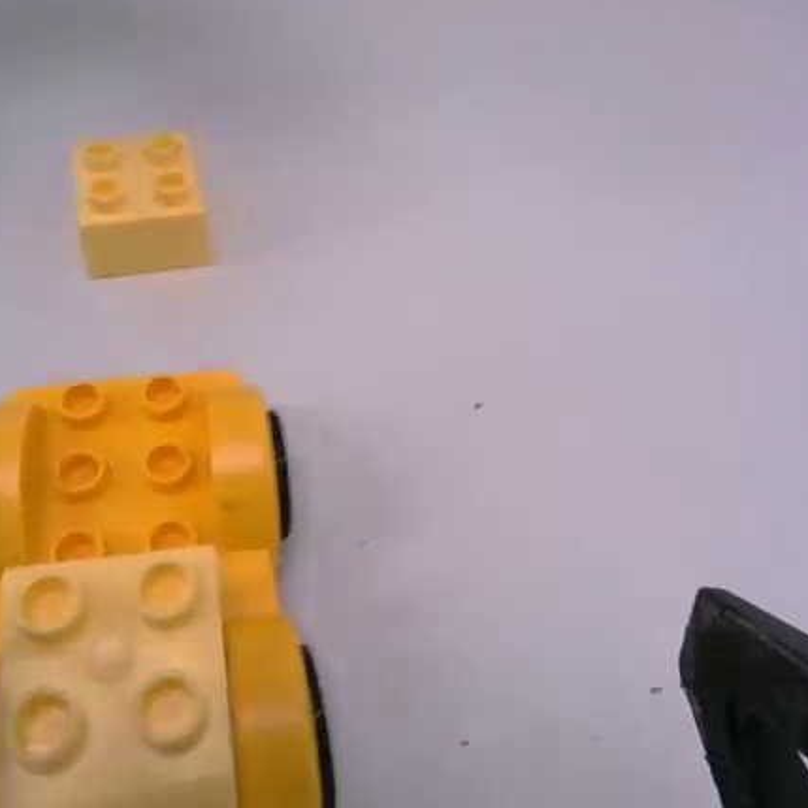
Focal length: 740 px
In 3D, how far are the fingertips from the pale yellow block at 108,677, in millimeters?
It measures 33 millimeters.
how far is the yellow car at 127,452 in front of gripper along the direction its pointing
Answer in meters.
0.051 meters forward.
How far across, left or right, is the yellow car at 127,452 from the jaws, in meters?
About 0.038 meters to the left.
